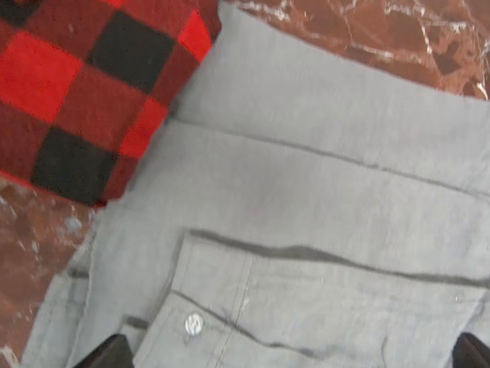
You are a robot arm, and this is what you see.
Which vertical line of a 3x3 composition grid lies farther from the red-and-black plaid shirt at <23, 18>: right or left?
=> right
Compared with panning left, does panning the camera right carry more or less chance of the red-and-black plaid shirt at <23, 18> blocking the middle of the view?
=> less
